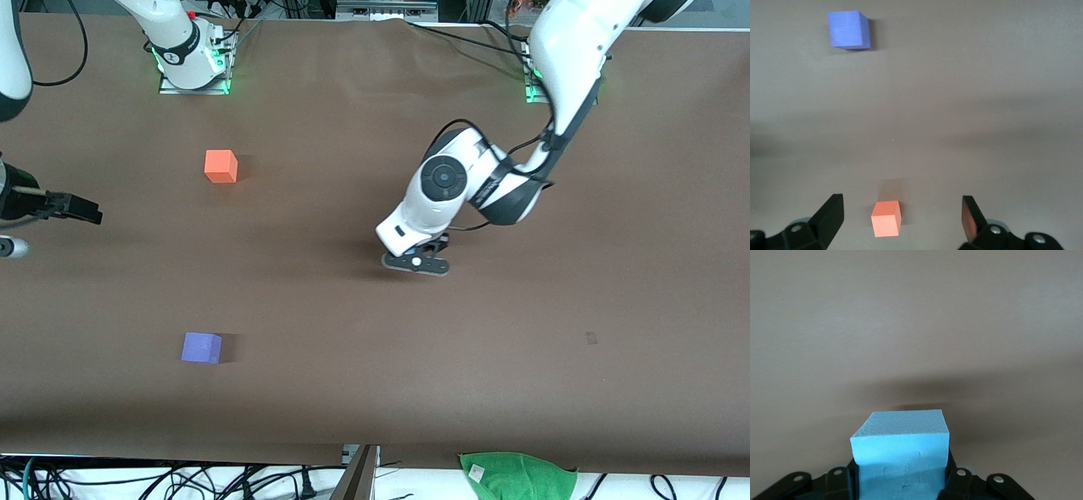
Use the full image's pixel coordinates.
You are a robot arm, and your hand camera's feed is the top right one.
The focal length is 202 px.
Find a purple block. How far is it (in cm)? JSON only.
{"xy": [849, 30], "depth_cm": 37.7}
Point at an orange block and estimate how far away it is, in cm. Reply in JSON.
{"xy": [886, 219], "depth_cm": 49.4}
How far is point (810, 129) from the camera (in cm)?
49.9
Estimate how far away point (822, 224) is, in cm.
11.7
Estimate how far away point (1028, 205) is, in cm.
53.5
